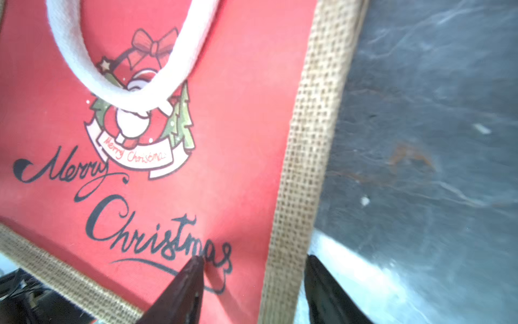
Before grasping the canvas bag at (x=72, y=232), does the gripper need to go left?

Yes.

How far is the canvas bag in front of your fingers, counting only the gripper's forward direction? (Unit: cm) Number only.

3

